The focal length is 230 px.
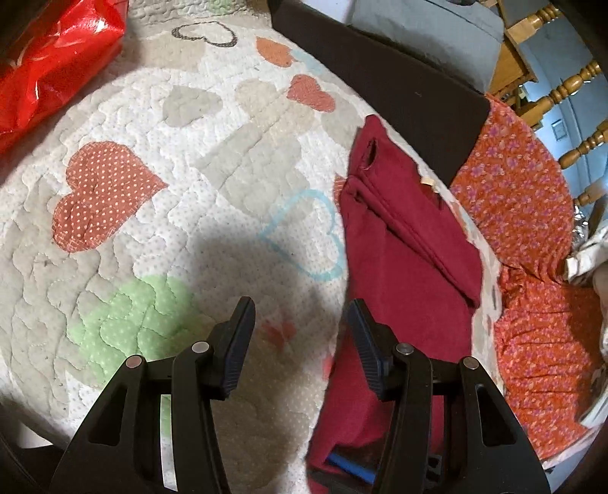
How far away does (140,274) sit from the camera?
0.127 m

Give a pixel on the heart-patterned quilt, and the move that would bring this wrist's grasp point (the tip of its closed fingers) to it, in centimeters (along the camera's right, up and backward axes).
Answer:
(213,160), offset (-8.3, 11.9, -6.9)

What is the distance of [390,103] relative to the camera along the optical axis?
438mm

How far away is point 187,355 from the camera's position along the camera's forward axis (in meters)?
0.068

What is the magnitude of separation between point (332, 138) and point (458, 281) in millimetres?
316

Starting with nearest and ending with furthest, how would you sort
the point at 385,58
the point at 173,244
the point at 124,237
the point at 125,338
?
the point at 125,338 → the point at 124,237 → the point at 173,244 → the point at 385,58

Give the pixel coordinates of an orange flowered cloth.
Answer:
[532, 213]

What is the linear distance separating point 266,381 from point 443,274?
320 mm

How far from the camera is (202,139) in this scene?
198 millimetres

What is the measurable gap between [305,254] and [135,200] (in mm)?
160

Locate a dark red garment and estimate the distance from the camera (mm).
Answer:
(403, 243), 305 mm

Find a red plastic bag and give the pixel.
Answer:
(53, 57)

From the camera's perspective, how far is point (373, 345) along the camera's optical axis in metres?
0.079

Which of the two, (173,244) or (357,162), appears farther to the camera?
(357,162)

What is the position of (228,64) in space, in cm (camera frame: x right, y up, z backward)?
(-10.3, 26.2, -24.3)

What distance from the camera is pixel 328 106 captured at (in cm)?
33.2

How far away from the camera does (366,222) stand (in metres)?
0.263

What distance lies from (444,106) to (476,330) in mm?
530

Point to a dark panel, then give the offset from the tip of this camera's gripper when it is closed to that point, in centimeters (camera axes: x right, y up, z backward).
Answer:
[388,84], offset (19.6, 40.6, -27.4)

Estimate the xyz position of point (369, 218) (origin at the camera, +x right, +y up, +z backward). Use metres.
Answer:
(0.080, 0.036, -0.265)

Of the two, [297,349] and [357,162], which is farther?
[357,162]

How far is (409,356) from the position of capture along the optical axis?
7.0 centimetres
